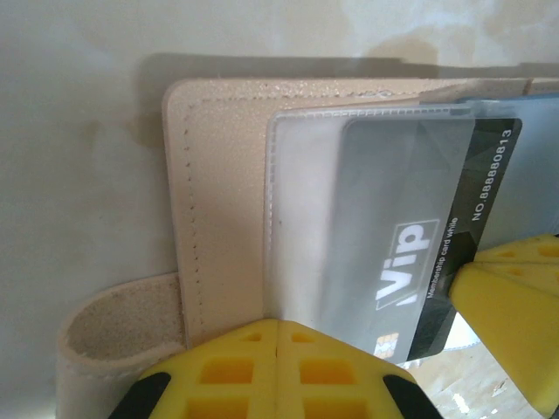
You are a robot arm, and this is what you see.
jaw alignment to the grey Vip credit card seen at (410, 179) = right 34 mm, then up 41 mm
the grey Vip credit card seen at (410, 179) depth along approach from fingertips = 14 mm
